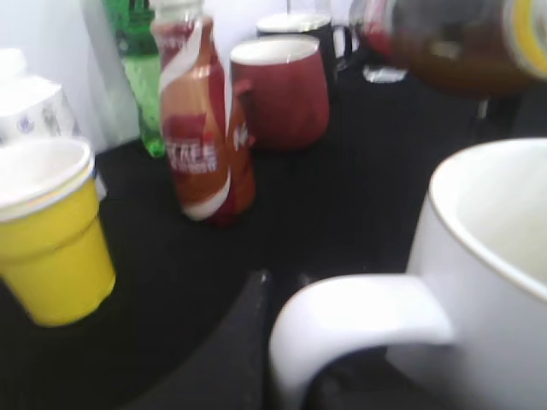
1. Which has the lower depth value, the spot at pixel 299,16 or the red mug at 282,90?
the red mug at 282,90
